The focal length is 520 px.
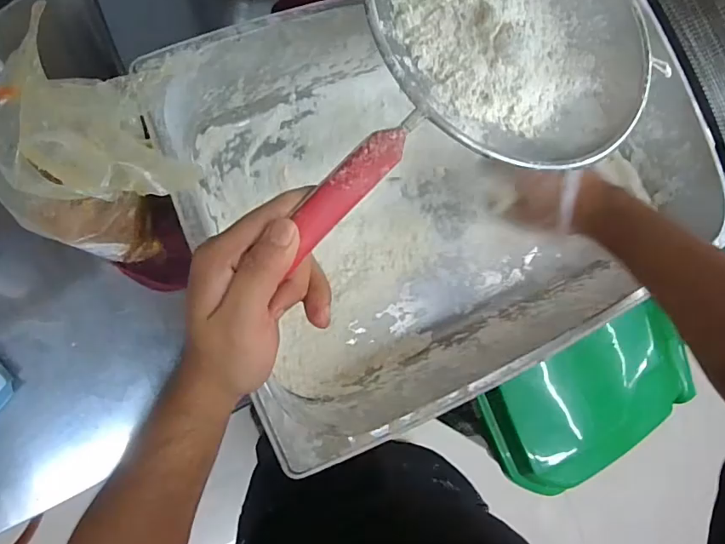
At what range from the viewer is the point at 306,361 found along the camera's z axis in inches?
18.45

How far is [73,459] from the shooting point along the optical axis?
1.389 ft

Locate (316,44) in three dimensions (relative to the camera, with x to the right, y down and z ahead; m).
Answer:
(-0.036, -0.194, 0.413)

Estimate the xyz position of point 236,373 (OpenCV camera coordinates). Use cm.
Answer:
(-6.8, 5.4, 27.1)

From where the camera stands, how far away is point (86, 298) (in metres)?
0.452

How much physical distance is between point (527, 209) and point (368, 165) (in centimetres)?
20.2

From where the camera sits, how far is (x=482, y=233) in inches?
21.35

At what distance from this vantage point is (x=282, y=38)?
38.0 centimetres

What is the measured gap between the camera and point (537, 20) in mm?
354

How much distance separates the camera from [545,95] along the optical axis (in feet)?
1.202

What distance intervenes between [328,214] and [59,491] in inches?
15.74

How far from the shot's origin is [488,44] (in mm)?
336

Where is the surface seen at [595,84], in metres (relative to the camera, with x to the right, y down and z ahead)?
(0.186, -0.149, 0.365)

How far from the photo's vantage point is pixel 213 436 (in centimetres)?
29.9

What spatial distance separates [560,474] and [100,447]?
619mm
